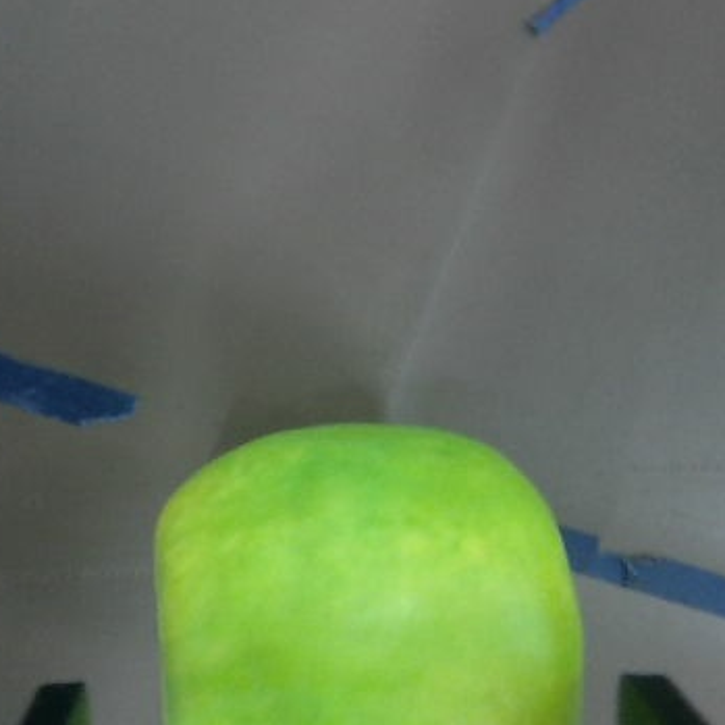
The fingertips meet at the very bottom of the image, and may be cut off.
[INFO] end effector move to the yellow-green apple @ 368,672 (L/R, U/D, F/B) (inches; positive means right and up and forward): 0.1, 0.5, -0.5
